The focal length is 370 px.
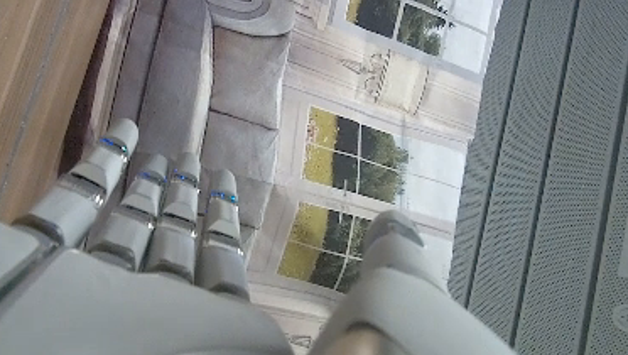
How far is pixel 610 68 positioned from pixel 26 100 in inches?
69.89

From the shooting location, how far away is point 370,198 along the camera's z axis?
835mm

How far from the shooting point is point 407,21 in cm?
92.0

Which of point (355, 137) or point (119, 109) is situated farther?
point (355, 137)

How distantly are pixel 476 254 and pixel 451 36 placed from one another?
38.91 inches

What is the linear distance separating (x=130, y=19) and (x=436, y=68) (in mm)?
683

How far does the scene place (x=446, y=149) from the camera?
3.157 ft

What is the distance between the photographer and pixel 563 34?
68.06 inches

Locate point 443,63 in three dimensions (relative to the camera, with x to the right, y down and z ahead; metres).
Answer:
(0.279, -0.241, 0.964)

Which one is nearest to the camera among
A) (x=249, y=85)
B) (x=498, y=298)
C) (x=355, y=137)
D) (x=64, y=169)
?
(x=64, y=169)

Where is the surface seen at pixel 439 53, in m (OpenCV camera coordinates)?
(0.271, -0.262, 0.959)

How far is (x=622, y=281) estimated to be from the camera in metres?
1.33

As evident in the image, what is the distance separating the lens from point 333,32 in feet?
2.75

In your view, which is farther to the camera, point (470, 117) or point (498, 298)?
point (498, 298)

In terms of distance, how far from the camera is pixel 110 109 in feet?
1.97

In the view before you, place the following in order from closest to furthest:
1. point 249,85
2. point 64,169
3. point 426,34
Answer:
point 64,169 < point 249,85 < point 426,34

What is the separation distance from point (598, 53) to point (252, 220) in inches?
57.81

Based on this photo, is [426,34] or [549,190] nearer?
[426,34]

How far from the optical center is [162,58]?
650 millimetres

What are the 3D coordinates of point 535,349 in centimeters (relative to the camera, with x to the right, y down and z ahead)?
(69.4, 52.1, 142.7)

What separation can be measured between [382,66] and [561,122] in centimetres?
102.7

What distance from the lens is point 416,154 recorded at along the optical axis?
92.1 centimetres

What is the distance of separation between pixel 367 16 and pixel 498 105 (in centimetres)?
118.5
